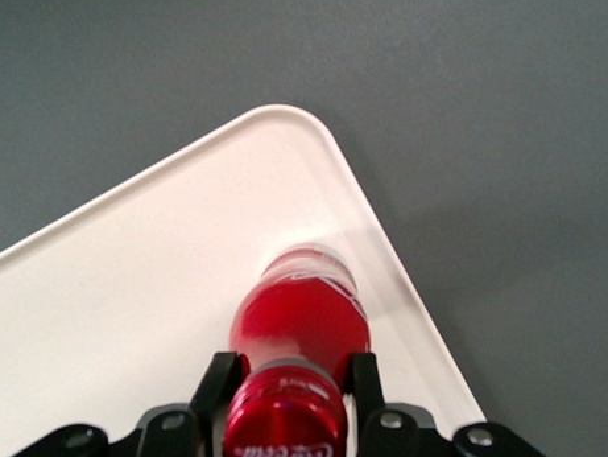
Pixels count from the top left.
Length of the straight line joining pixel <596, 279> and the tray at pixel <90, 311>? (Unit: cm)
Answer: 29.2 centimetres
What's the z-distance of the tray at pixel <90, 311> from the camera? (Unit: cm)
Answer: 30.2 centimetres
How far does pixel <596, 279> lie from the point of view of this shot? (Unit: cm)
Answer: 28.3 centimetres
